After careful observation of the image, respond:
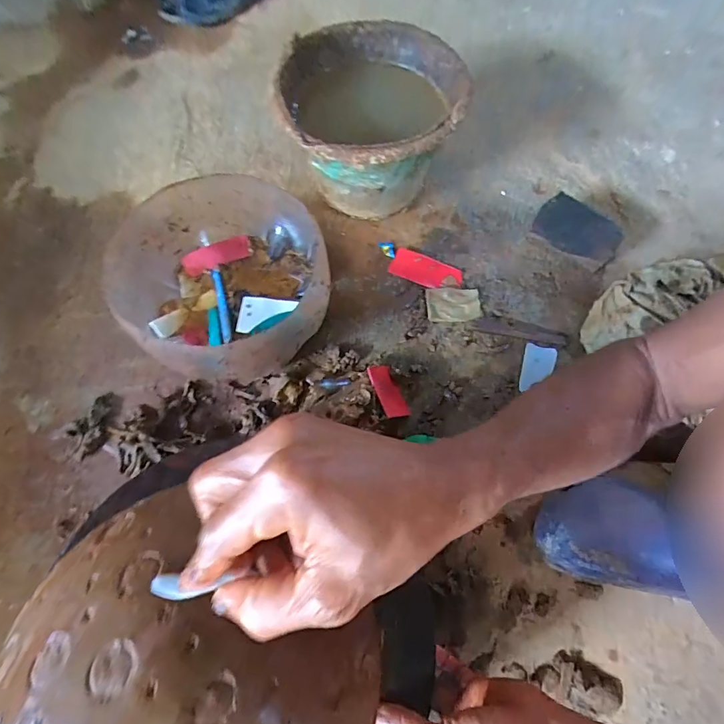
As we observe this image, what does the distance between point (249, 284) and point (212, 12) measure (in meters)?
0.715

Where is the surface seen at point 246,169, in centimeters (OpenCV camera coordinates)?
(-19.5, -32.8, 71.1)

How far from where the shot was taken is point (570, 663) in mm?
419

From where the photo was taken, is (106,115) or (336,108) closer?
(336,108)

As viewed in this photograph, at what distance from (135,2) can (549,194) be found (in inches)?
35.18

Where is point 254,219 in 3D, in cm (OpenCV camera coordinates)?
(-15.1, -20.0, 59.0)

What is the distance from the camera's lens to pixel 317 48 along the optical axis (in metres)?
0.576

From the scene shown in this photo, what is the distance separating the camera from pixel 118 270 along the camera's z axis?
48.6 centimetres

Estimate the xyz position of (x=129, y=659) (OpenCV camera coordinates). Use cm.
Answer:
(-10.6, 13.6, 19.4)

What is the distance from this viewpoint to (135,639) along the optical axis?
7.83 inches

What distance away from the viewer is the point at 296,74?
23.40 inches

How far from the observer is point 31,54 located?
0.765 m

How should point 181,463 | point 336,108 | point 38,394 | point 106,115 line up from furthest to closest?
point 106,115 → point 336,108 → point 38,394 → point 181,463

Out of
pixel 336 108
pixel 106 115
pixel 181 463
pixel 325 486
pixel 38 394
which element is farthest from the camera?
pixel 106 115

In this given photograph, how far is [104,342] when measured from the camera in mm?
552

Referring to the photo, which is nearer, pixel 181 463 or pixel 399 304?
pixel 181 463

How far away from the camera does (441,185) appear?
0.684 metres

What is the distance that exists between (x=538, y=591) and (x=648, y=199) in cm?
60.0

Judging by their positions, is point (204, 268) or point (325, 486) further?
point (204, 268)

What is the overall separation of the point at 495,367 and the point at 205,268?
416mm

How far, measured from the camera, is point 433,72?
0.588m

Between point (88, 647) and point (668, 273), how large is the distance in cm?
63.6

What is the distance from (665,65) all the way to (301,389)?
2.955 ft
